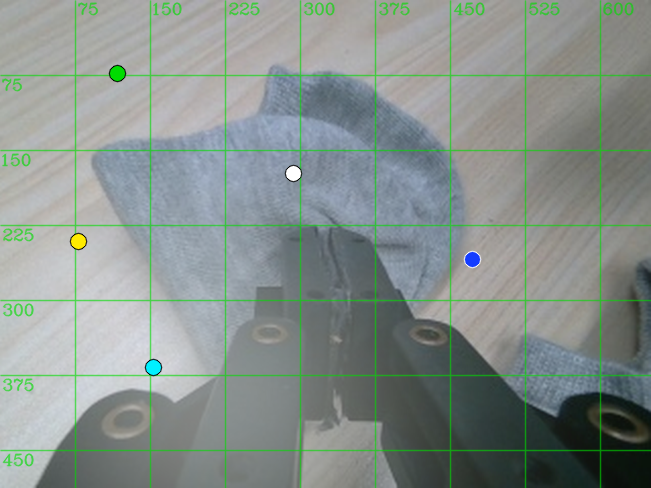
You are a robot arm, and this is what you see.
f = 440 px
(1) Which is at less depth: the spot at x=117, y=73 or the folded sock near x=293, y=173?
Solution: folded sock near x=293, y=173
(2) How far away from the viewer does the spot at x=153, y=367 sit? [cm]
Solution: 10.5
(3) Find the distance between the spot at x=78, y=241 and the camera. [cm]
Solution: 11.9
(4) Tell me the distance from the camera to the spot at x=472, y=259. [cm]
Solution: 12.7
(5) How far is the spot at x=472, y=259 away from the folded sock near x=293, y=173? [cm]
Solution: 5.7
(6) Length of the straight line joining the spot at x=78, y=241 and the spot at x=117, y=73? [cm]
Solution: 6.9
